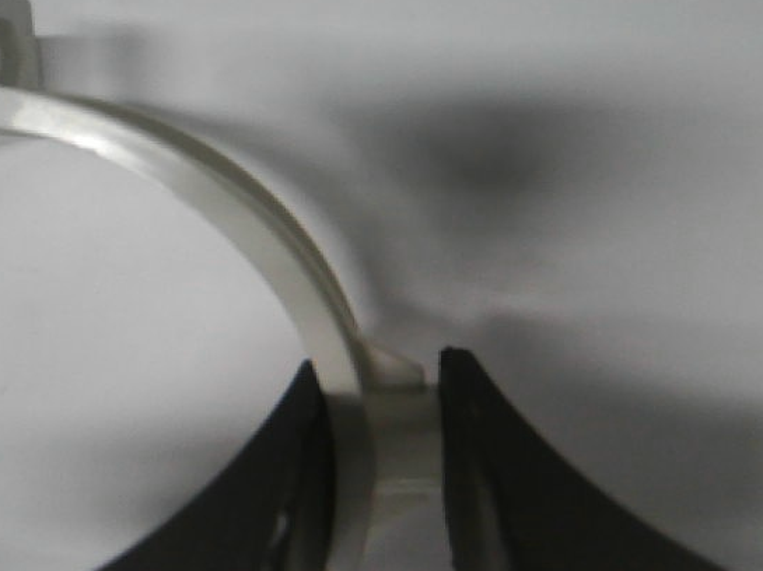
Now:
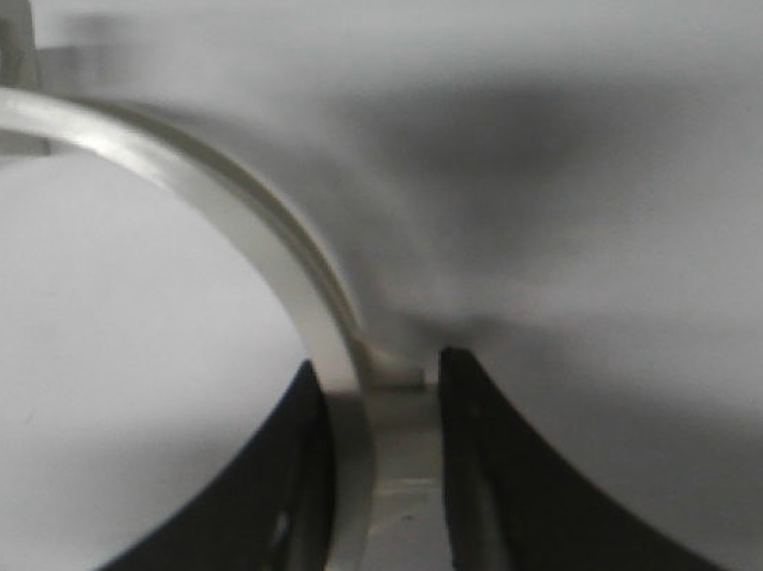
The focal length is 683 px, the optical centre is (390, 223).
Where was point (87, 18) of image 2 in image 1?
[92, 21]
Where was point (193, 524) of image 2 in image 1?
on the gripper
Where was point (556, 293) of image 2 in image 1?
[544, 292]
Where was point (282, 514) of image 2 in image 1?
on the gripper
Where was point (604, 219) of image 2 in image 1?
[589, 222]
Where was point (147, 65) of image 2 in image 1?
[151, 67]
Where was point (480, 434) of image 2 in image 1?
on the gripper
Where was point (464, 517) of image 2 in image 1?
on the gripper
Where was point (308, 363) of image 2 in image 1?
on the gripper
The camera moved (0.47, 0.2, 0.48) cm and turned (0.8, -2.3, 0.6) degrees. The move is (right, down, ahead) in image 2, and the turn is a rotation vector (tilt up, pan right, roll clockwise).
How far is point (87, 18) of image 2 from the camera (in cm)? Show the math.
In image 1: (92, 21)
Lens distortion: small
With the camera's turn undone = (92, 21) rotated by (-0.8, 2.3, -0.6) degrees = (123, 37)
Disparity in x = 123 - 87 = 36 px
Pixels from centre = 123 - 390 = -267 px
Depth = (focal length × move right - pixels from centre × move ahead) / disparity = (683 × 0.47 - (-267) × 0.48) / 36 = (321.01 - (-128.16)) / 36 = 449.17 / 36 = 12.5 cm
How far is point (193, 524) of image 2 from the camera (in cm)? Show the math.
In image 1: it moves with the camera, so can't triangulate
Estimated depth ≈ 7.0 cm
